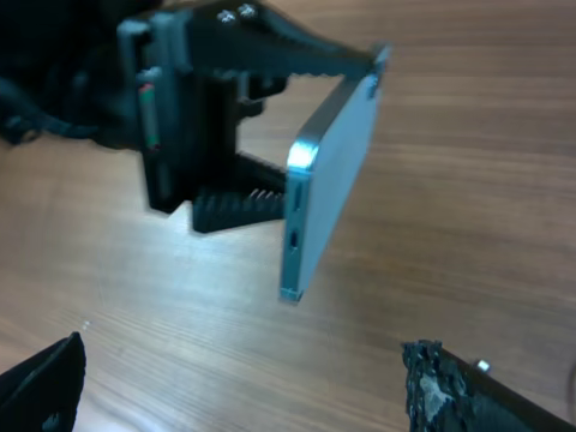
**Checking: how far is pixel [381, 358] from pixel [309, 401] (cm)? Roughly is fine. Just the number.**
9

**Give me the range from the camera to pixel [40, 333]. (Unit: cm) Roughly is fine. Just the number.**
52

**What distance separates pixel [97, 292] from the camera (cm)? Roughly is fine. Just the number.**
52

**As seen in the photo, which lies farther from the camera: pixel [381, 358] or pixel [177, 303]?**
pixel [177, 303]

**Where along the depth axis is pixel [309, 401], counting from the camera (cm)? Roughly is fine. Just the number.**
41

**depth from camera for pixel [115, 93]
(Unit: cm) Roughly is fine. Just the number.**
19

